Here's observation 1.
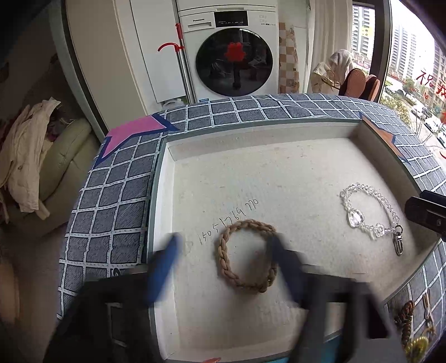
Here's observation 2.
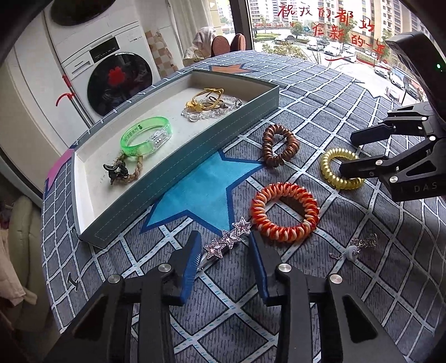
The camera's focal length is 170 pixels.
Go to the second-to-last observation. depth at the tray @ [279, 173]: 0.177 meters
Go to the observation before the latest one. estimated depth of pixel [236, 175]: 0.181 meters
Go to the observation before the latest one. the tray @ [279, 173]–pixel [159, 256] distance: 0.143 meters
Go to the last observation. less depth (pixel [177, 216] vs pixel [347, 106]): pixel [177, 216]
